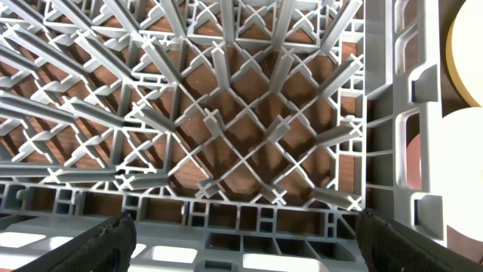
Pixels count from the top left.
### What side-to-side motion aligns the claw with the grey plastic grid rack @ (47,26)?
22.2 cm left, more or less.

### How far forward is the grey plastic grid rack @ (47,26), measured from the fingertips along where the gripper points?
That'd be 23.1 cm.

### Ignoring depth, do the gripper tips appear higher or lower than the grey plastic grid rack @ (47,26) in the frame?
In the frame, the gripper tips appear lower than the grey plastic grid rack @ (47,26).

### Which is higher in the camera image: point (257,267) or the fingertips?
The fingertips are higher in the camera image.

